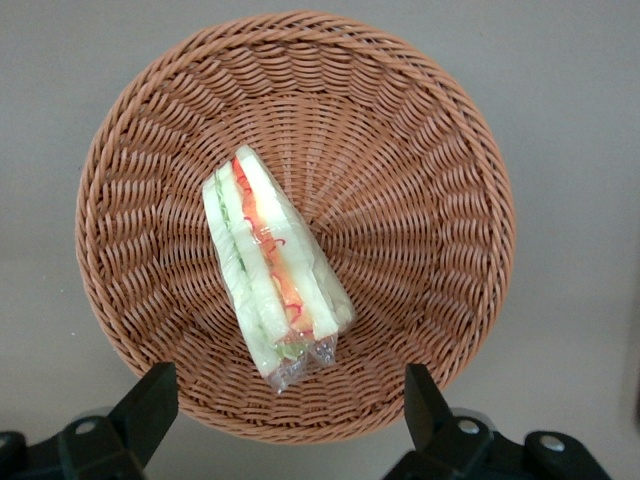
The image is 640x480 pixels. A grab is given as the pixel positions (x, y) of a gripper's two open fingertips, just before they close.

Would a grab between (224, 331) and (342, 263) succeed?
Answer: Yes

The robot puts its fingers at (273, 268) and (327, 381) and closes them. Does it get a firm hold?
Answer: No

